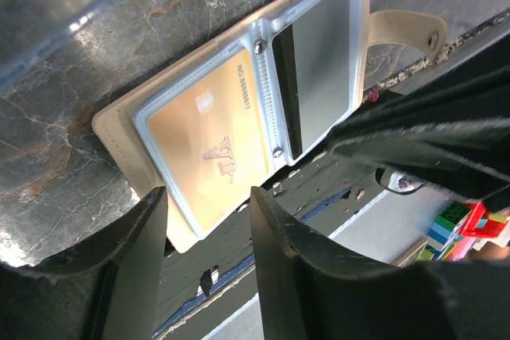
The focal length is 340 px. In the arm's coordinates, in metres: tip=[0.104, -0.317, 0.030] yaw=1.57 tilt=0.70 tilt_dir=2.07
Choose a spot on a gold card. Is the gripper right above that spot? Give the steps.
Gold card: at (211, 130)
Spot straight below the gripper: (188, 178)
Gap right in the image ≈ 0.013 m
Gap up in the image ≈ 0.022 m
Image right, in the arm's axes = (cos(yaw), sin(yaw)) = (cos(1.57), sin(1.57)) = (0.001, 1.000)
Image up, in the arm's axes = (-sin(yaw), cos(yaw)) = (-1.000, 0.001)
Move = gap right × image right + gap up × image up = 0.013 × (0.001, 1.000) + 0.022 × (-1.000, 0.001) = (-0.022, 0.013) m
New position = tip + move = (0.104, -0.317) + (-0.022, 0.013) = (0.082, -0.304) m
Length of the move = √((-0.022)² + 0.013²) = 0.026 m
Lined up (within 0.02 m)? 0.026 ≥ 0.02, so no
